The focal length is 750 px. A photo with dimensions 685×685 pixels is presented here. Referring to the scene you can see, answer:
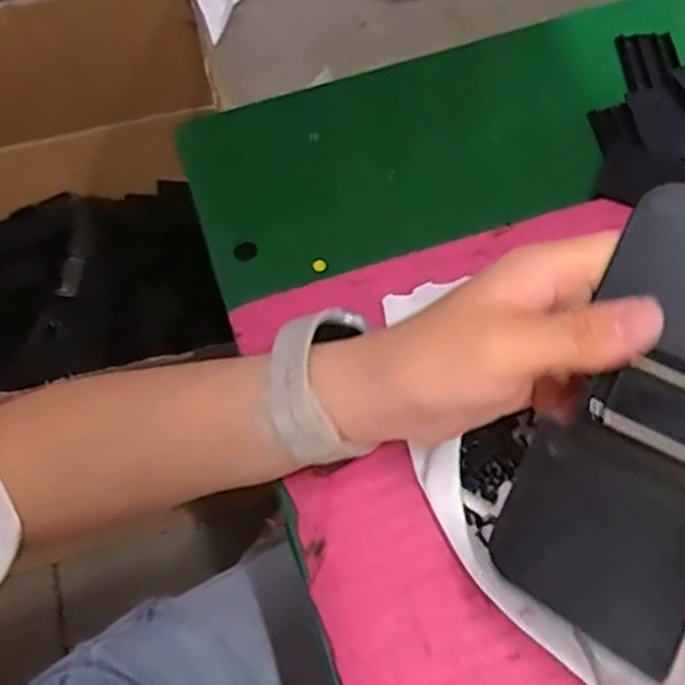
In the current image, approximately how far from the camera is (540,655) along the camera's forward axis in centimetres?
30.8

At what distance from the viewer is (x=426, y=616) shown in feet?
1.06

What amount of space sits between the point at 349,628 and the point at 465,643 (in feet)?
0.16

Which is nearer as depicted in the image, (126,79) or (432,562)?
(432,562)

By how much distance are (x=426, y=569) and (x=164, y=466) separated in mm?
122

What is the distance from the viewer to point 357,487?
1.134 ft

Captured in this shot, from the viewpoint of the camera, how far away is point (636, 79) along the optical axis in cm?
42.4

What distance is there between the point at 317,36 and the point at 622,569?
1487mm

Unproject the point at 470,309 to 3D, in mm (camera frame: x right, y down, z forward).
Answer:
(46, -12, 264)

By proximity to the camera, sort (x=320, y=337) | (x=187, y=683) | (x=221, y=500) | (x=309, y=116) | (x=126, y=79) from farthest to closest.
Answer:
(x=221, y=500) → (x=126, y=79) → (x=187, y=683) → (x=309, y=116) → (x=320, y=337)

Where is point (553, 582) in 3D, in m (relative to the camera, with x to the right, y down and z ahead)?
(0.074, 0.083, 0.261)

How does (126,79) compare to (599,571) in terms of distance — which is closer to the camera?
(599,571)

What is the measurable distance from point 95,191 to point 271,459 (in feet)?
3.25

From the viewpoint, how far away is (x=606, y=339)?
23.9 cm

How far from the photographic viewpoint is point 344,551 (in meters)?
0.34

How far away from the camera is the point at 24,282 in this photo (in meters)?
1.19

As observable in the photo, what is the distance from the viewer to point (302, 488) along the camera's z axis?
1.139 ft

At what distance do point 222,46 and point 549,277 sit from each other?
1.41 m

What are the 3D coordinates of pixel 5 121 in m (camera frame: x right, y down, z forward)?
(-0.444, -0.297, 1.034)

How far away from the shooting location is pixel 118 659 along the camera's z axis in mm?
529

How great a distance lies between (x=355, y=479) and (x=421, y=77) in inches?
9.39

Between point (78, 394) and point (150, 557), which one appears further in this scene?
point (150, 557)

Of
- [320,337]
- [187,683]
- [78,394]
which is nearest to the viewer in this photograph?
[320,337]
